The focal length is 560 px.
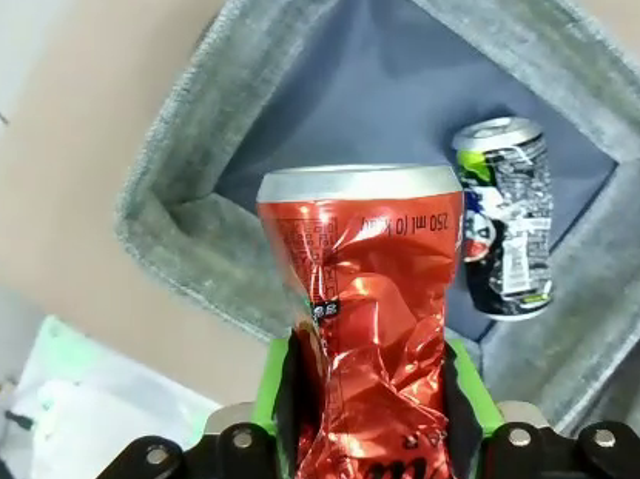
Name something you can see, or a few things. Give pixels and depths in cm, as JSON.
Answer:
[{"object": "red can", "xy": [370, 356], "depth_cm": 12.2}]

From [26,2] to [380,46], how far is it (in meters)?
1.111

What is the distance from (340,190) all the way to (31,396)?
52.8 cm

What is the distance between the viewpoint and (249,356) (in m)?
0.373

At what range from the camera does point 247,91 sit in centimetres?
30.9

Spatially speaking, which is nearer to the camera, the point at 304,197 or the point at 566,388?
the point at 304,197

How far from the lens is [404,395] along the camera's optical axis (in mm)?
122

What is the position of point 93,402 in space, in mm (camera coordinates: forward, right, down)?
(490, -217, 157)

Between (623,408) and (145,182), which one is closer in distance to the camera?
(145,182)

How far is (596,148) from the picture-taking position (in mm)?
326

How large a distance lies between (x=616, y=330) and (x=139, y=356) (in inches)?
12.31

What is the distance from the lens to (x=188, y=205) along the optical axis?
327mm

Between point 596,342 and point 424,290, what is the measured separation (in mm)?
245

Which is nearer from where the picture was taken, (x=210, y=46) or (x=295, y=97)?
(x=210, y=46)

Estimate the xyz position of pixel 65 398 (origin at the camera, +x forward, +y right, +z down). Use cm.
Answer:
(49.6, -25.0, 15.6)

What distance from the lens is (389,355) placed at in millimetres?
122

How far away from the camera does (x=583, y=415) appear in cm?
38.7

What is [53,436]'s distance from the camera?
1.459 feet
